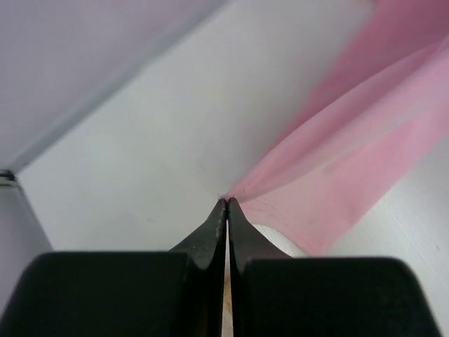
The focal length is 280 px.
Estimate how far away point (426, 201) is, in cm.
39.3
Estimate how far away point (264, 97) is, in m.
0.460
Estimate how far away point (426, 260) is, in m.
0.387
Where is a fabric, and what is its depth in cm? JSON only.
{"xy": [368, 123], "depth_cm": 40.6}
